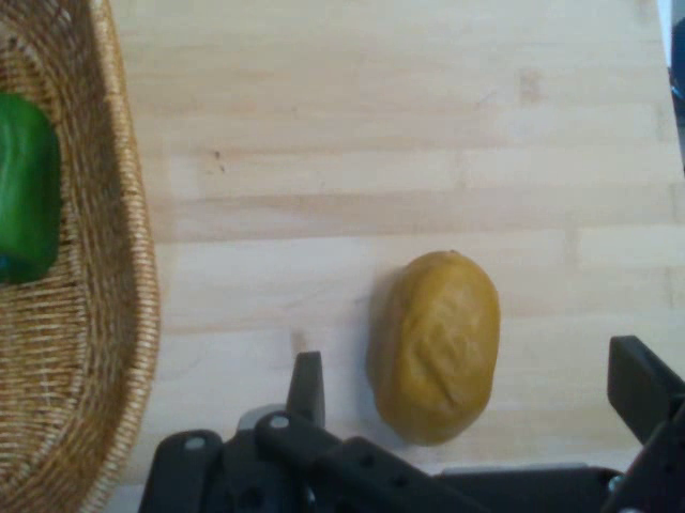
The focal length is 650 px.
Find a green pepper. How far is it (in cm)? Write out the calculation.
Pixel: (29, 144)
Edge pixels: (30, 103), (30, 280)
Span in pixels = 280 - 103 = 177 px
Actual span ≈ 8.2 cm
Depth = focal length * actual span / span in pixels = 650 * 8.2 / 177 = 30.1 cm
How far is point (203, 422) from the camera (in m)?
0.320
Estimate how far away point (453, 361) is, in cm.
27.9
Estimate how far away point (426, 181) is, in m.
0.356
